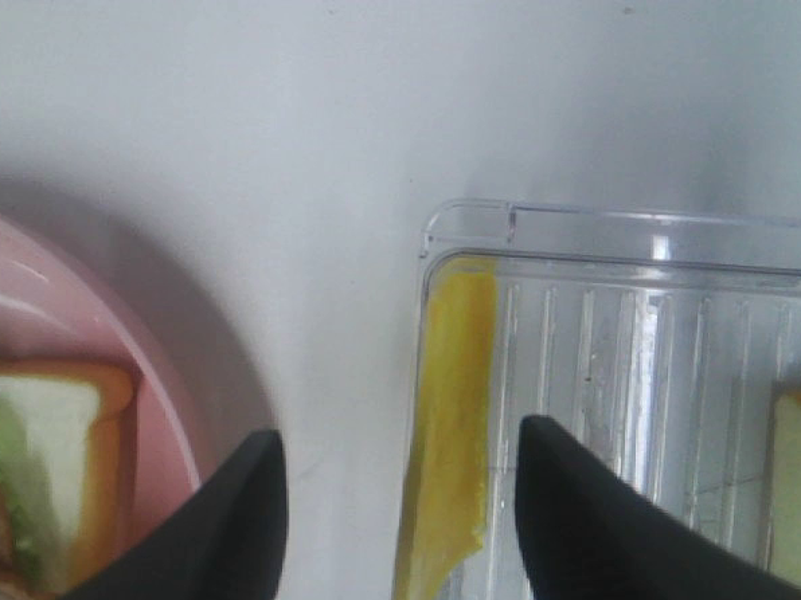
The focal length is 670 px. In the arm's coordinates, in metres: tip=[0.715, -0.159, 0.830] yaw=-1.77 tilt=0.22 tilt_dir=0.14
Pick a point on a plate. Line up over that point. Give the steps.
Plate: at (31, 302)
Spot straight below the gripper: (418, 381)
Error right in the picture: about -0.113 m
Error up in the picture: about 0.023 m
Picture right, in the arm's axes = (cos(yaw), sin(yaw)) = (cos(-1.77), sin(-1.77)) = (-0.198, -0.980)
Picture up, in the arm's axes = (-sin(yaw), cos(yaw)) = (0.980, -0.198)
Move = error right * picture right + error up * picture up = -0.113 * (-0.198, -0.980) + 0.023 * (0.980, -0.198) = (0.045, 0.106) m
Goal = tip + move = (0.715, -0.159) + (0.045, 0.106) = (0.760, -0.053) m
Distance to move = sqrt(0.045^2 + 0.106^2) = 0.115 m
Already lined up (within 0.02 m)? 0.115 >= 0.02, so no
